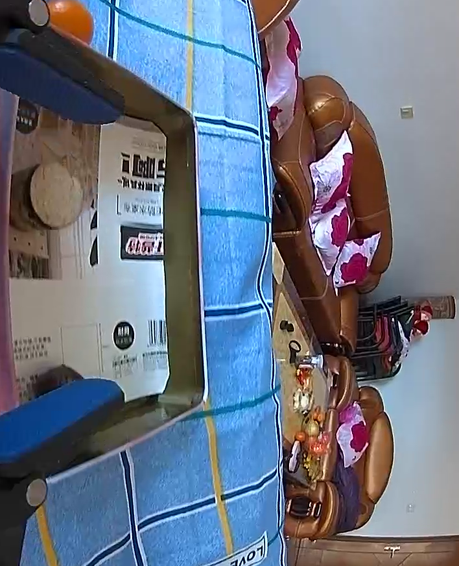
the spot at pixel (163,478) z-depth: 27 cm.
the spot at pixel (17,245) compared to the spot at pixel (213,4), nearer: The spot at pixel (17,245).
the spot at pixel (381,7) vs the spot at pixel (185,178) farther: The spot at pixel (381,7).
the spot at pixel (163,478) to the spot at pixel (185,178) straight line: 22 cm.
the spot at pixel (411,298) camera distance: 415 cm.
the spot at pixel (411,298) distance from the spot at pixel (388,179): 178 cm.
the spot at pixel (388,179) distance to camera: 290 cm.
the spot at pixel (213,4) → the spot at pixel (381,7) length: 221 cm.
